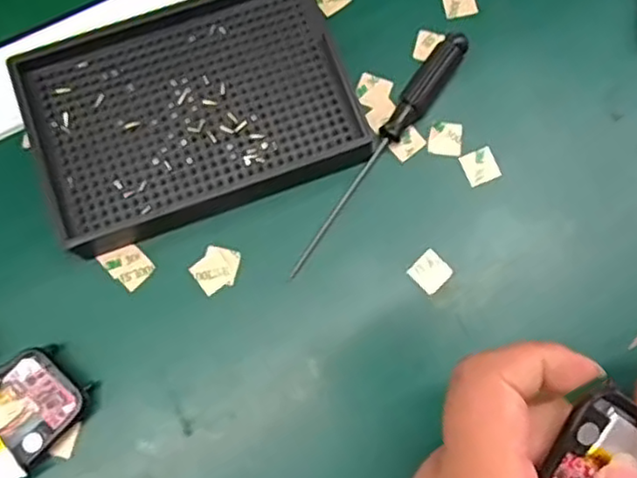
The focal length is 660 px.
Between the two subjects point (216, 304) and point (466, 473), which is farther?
point (216, 304)

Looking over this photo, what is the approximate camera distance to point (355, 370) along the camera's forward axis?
288 mm

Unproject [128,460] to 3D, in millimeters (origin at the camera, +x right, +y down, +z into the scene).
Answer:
(-78, 92, 283)

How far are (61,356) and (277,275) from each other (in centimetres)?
9.8

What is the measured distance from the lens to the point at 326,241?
0.30m

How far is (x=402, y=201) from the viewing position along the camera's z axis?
0.30 metres

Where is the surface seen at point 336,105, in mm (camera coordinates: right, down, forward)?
(8, -60, 297)

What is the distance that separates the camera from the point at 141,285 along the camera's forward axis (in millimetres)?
299

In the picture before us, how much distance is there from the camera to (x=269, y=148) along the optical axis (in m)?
0.29

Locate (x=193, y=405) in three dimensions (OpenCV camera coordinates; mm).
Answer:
(-53, 71, 287)

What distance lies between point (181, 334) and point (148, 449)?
1.93 inches

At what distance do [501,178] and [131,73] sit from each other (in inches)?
6.81

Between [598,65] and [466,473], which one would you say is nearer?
[466,473]

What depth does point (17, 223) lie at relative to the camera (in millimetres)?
311

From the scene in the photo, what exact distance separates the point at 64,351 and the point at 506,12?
25.6 cm

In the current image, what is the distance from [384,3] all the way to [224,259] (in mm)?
145

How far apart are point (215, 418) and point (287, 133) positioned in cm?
12.7

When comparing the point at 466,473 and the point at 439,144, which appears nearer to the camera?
the point at 466,473

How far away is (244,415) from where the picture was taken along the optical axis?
0.937 ft

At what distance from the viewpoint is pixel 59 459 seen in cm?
28.5

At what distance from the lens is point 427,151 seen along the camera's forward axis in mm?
304
